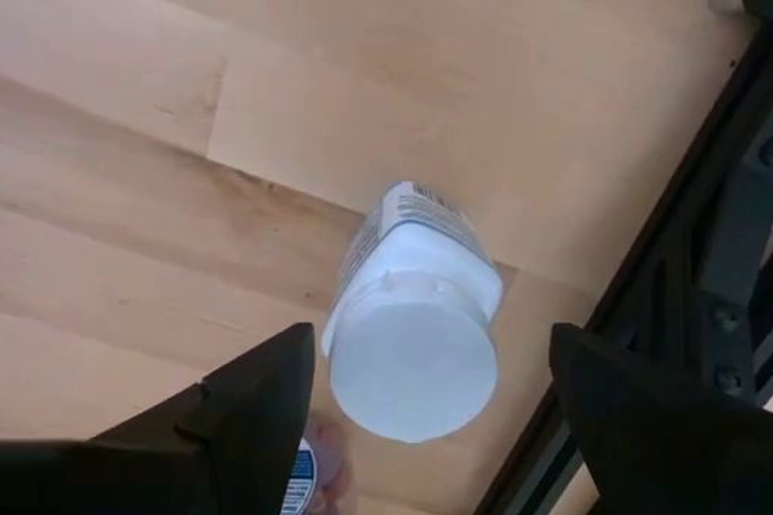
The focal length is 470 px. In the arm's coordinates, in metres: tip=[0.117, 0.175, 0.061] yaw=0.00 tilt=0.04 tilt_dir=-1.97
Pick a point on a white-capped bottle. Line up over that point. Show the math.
White-capped bottle: pixel (405, 330)
Spot straight below the gripper: (438, 341)
Error right in the image: about -0.008 m
Error up in the image: about 0.004 m
Image right, in the arm's axes = (cos(yaw), sin(yaw)) = (cos(0.00), sin(0.00)) = (1.000, 0.000)
Image up, in the arm's axes = (-sin(yaw), cos(yaw)) = (0.000, 1.000)
Move = error right * image right + error up * image up = -0.008 * (1.000, 0.000) + 0.004 * (0.000, 1.000) = (-0.008, 0.004) m
New position = tip + move = (0.117, 0.175) + (-0.008, 0.004) = (0.109, 0.179) m
Distance to move = sqrt((-0.008)^2 + 0.004^2) = 0.009 m
Lined up before the move (within 0.02 m)? 0.009 < 0.02, so yes
